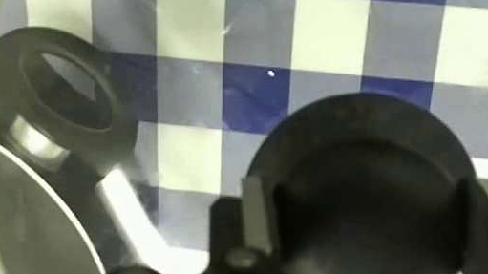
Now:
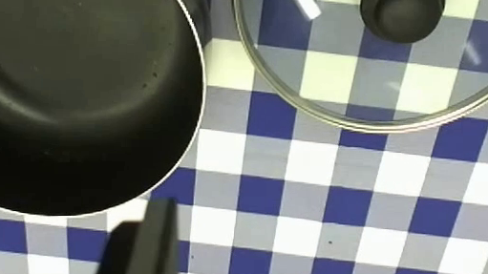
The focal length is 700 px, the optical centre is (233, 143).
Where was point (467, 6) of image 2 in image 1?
hidden
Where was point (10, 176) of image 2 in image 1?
out of view
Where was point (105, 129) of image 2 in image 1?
out of view
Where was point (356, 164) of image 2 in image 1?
out of view
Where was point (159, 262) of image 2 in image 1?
on the gripper
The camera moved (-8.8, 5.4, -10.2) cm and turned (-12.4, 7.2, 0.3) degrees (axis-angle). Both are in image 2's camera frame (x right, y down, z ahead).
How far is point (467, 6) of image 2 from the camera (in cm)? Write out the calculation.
Match in image 1: hidden, so can't triangulate
Estimated depth ~ 53.3 cm
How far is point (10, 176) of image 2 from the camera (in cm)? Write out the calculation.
Match in image 1: out of view, so can't triangulate
Estimated depth ~ 57.6 cm
